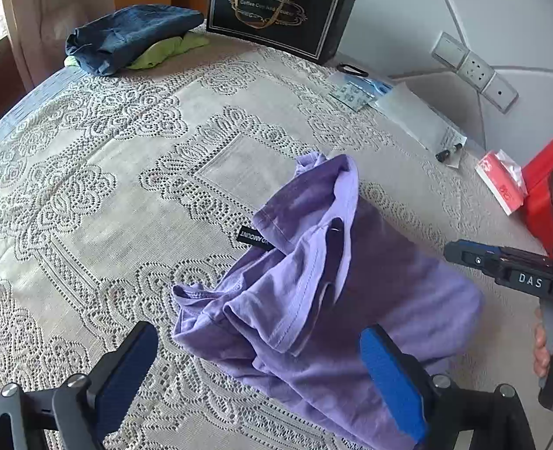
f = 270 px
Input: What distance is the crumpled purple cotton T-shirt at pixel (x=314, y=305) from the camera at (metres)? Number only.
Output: 0.172
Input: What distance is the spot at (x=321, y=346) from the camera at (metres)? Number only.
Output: 0.180
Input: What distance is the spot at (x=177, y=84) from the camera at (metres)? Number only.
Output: 0.347
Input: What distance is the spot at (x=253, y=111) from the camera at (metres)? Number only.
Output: 0.339
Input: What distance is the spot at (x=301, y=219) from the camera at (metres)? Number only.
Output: 0.237
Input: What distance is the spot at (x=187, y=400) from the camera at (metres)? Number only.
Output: 0.163
